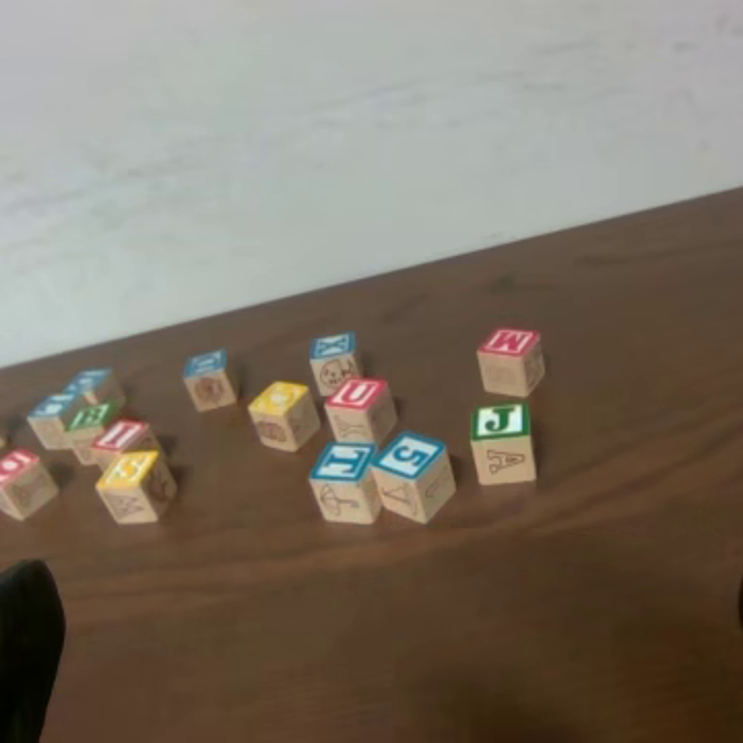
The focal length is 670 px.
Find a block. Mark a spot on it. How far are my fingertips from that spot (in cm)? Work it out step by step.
Where the fingertips would meet: at (383, 614), depth ≈ 9.5 cm
Block: at (413, 465), depth ≈ 33.5 cm
Ahead = object depth − fingertip depth = 33.5 − 9.5 = 24.0 cm
Right of the fingertips ≈ 1.4 cm
Down from the fingertips ≈ 1.4 cm
Total distance = √(ahead² + right² + down²) = √(24.0² + 1.4² + 1.4²) = 24.1 cm
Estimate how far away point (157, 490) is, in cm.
39.4
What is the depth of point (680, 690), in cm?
24.1
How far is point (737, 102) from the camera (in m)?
0.568
